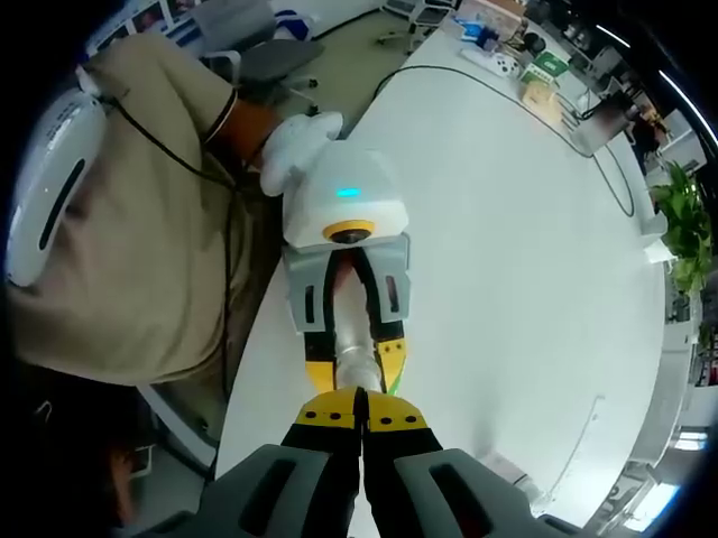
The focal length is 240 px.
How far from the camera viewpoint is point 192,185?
19.0cm

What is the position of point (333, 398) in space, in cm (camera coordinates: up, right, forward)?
(-5.1, -1.5, 9.1)

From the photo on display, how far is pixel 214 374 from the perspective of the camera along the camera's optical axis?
244mm

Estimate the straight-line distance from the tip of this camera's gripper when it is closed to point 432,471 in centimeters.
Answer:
7.9

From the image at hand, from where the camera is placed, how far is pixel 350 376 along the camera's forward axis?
0.486 feet

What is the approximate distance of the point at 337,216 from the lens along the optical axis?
4.37 inches

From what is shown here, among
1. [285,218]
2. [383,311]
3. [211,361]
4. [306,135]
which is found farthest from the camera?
[211,361]

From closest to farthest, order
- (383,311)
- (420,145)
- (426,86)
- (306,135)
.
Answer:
(306,135), (383,311), (420,145), (426,86)

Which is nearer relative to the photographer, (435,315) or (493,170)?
(435,315)

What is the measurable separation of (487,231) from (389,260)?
0.166 m

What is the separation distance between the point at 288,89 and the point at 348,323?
149.7 centimetres

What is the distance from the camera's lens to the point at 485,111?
31.6 centimetres

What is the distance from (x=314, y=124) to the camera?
4.18 inches

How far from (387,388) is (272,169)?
16.5 centimetres

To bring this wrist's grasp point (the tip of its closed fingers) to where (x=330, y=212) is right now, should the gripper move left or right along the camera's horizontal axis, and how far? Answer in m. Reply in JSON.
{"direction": "left", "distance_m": 0.029}

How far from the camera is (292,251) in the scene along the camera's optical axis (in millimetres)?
167

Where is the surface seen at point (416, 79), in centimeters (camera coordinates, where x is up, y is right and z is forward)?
(35.4, 8.6, 31.2)

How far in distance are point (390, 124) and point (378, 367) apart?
0.982ft

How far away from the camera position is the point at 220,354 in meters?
0.240

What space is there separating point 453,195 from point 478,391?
0.236 metres

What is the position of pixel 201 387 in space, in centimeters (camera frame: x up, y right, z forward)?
(-15.0, -22.7, 24.0)

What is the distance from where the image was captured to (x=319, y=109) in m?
1.101

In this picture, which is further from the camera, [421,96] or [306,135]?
[421,96]

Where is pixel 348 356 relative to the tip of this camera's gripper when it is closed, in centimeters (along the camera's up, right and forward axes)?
(-0.4, -2.6, 4.2)

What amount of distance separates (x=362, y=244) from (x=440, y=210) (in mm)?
141

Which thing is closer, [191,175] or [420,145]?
[191,175]

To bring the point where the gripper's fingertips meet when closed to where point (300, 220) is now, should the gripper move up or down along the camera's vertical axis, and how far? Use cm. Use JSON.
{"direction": "up", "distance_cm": 8.4}
